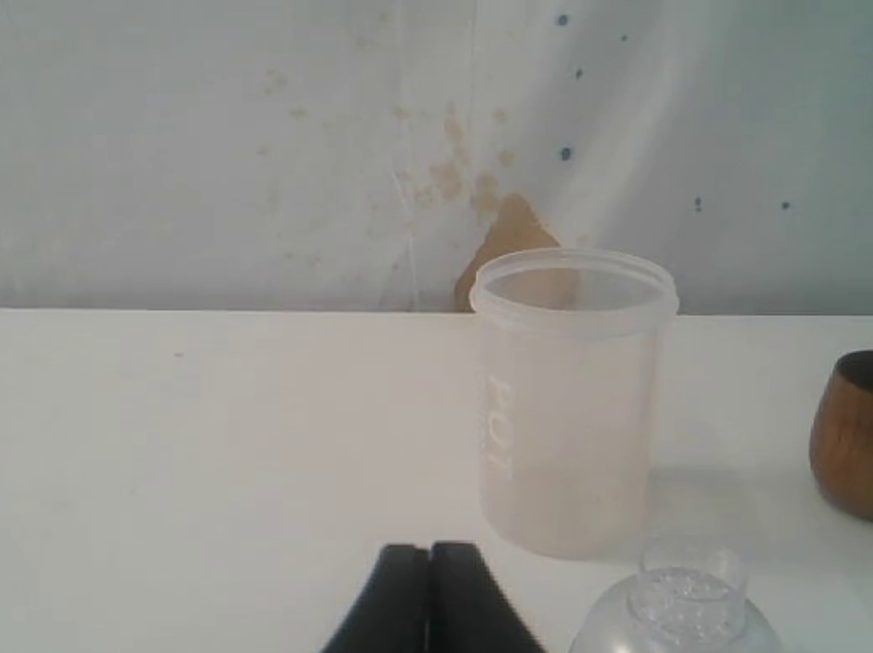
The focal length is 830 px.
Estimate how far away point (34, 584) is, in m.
0.409
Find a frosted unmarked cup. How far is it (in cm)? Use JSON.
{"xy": [573, 319], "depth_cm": 35.2}
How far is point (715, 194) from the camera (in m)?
0.675
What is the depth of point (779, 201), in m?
0.675
